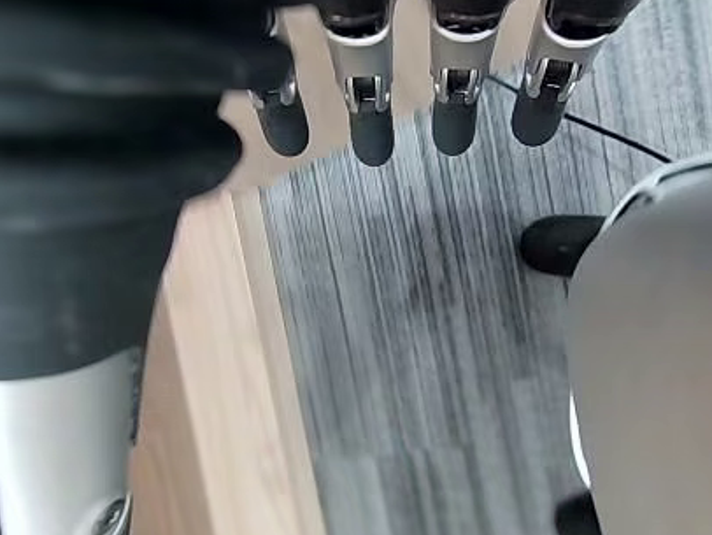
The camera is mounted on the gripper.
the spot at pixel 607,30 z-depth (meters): 0.12
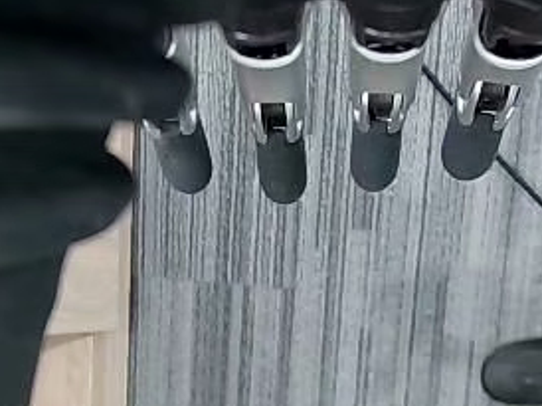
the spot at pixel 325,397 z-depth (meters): 0.62
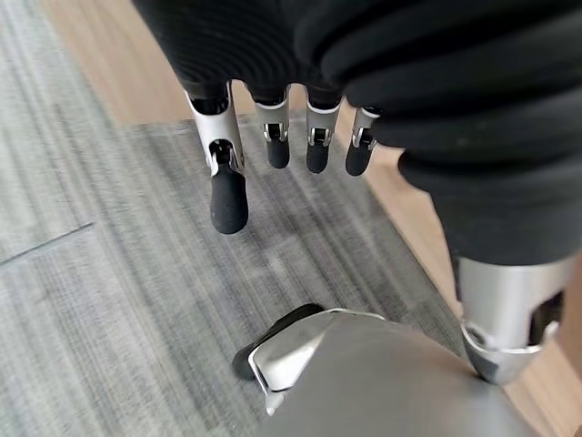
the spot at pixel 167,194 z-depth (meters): 0.49
